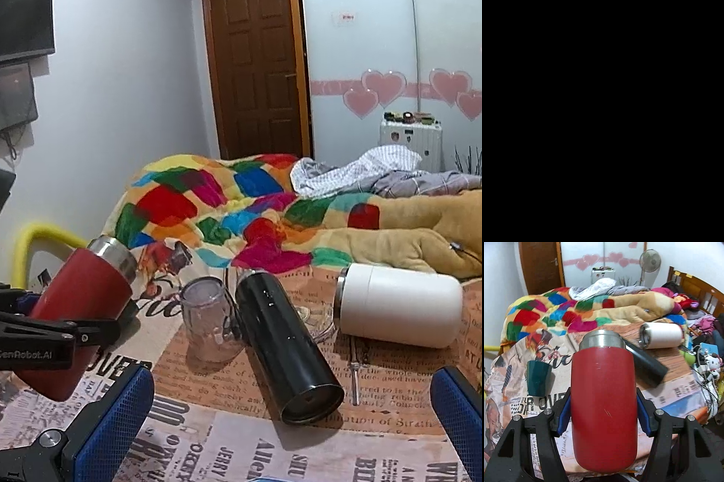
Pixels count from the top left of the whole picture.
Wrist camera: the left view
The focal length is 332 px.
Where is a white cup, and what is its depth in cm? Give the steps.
Pixel: (398, 306)
Opposite edges: (393, 343), (402, 269)
Apparent size = √((402 - 393)² + (343 - 269)²) = 75 px
Physical size ≈ 8.1 cm
Depth = focal length · physical size / apparent size = 332 · 8.1 / 75 = 35.9 cm
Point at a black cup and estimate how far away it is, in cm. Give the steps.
Pixel: (286, 345)
Opposite edges: (259, 361), (309, 332)
Apparent size = √((309 - 259)² + (361 - 332)²) = 58 px
Physical size ≈ 5.8 cm
Depth = focal length · physical size / apparent size = 332 · 5.8 / 58 = 33.2 cm
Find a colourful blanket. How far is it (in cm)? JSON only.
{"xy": [300, 223], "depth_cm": 85.2}
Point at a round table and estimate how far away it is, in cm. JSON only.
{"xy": [300, 463], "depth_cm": 26.9}
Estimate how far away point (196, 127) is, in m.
2.613
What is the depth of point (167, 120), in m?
2.175
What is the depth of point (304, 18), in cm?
164.2
